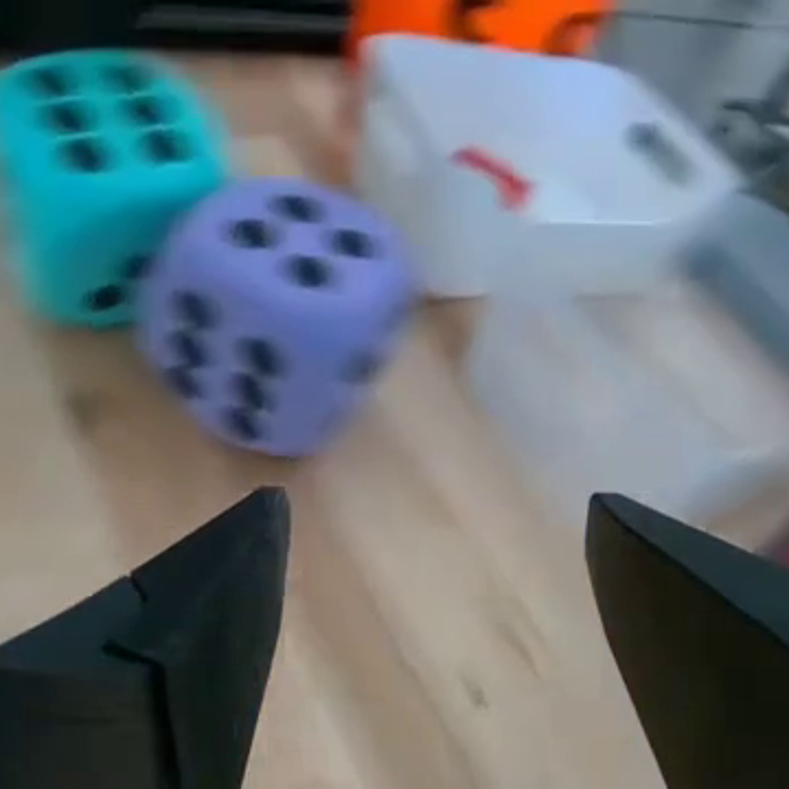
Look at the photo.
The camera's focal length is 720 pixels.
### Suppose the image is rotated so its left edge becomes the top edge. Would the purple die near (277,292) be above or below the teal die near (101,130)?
Below

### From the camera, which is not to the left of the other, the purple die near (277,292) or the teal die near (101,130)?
The purple die

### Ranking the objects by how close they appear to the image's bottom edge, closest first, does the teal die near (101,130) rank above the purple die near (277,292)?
No

